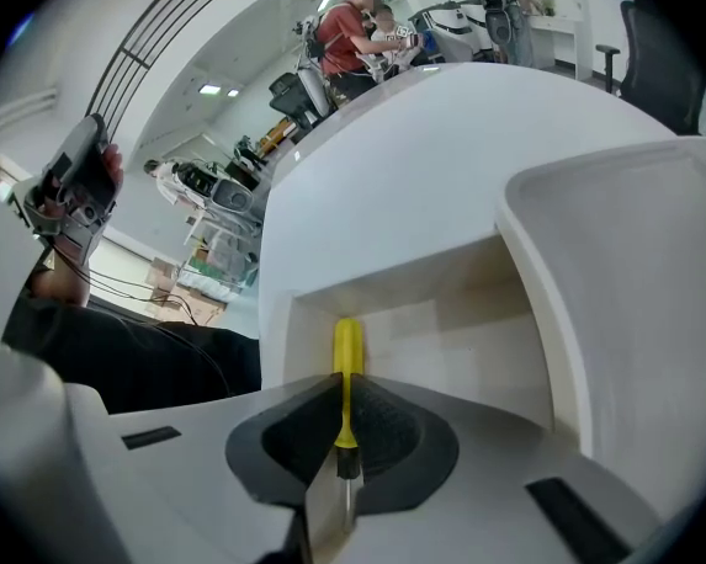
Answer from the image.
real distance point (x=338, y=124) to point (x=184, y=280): 211.7 cm
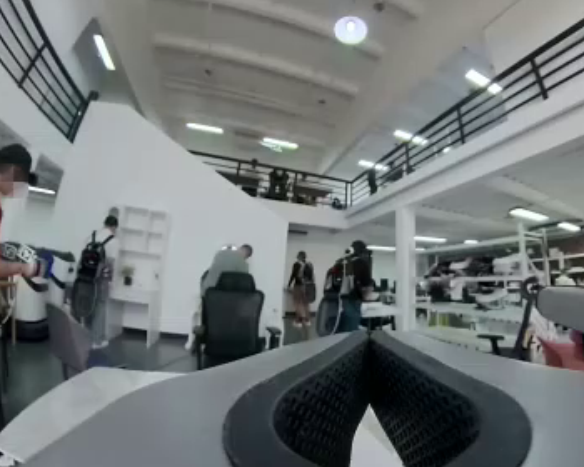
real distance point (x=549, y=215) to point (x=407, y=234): 299.9 cm
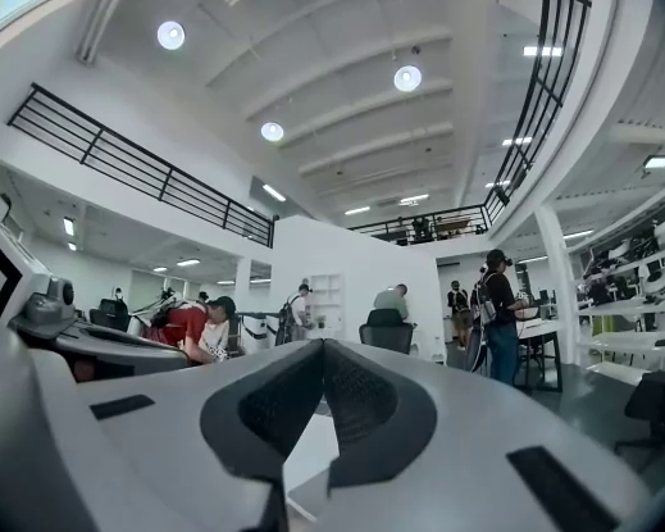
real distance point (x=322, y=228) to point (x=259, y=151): 286.7 cm
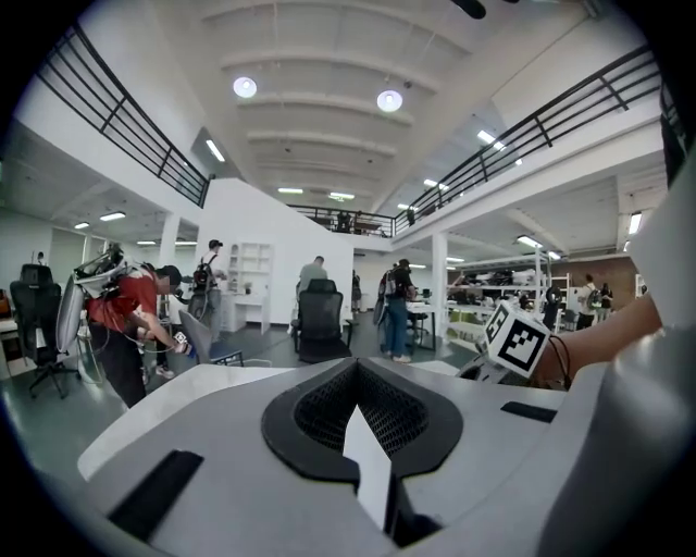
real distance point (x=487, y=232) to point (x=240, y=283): 567.0 cm
